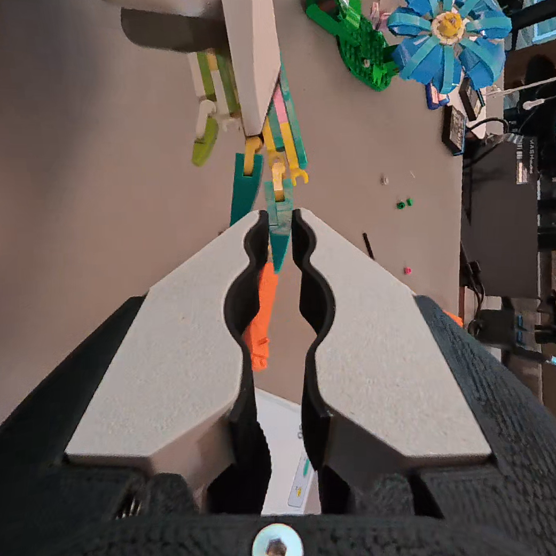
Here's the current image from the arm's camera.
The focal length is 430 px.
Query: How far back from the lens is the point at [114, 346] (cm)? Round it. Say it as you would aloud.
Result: eight centimetres
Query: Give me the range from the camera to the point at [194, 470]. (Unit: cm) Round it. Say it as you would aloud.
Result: seven centimetres
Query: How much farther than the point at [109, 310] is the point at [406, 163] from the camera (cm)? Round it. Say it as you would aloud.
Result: twenty-four centimetres
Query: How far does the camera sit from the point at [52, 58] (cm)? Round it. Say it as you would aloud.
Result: twenty centimetres
